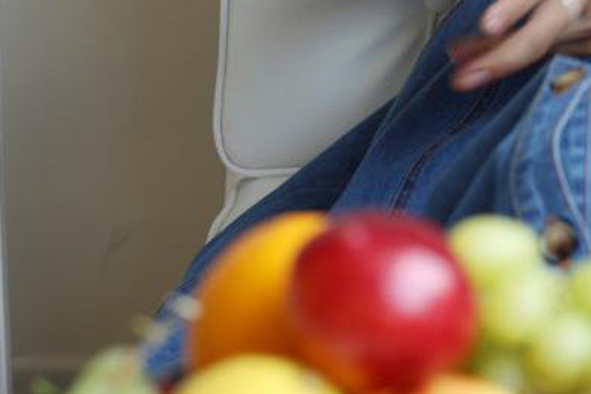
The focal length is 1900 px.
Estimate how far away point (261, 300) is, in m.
0.629
